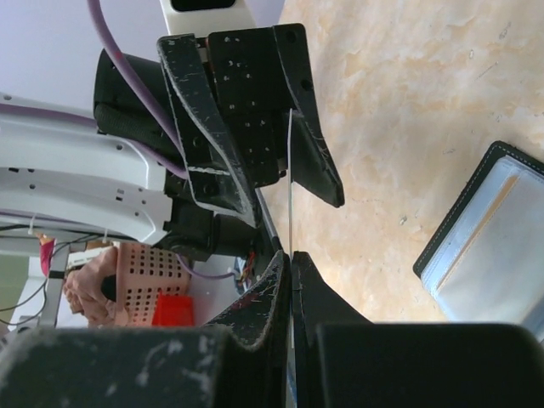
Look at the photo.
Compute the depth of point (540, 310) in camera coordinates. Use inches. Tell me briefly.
Relative to the camera, point (540, 310) sits at a depth of 6.6 inches.
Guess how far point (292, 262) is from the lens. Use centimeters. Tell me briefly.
The estimated depth of point (292, 262) from the camera is 12.8 centimeters.
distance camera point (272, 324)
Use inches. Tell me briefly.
Point (272, 324) is at a depth of 3.0 inches.
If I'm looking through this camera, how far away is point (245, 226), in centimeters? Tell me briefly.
The depth of point (245, 226) is 56.1 centimeters.
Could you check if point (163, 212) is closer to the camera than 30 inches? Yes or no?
Yes
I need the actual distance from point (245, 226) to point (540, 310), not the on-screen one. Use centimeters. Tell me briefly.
In the real scene, point (245, 226) and point (540, 310) are separated by 43.0 centimeters, point to point.
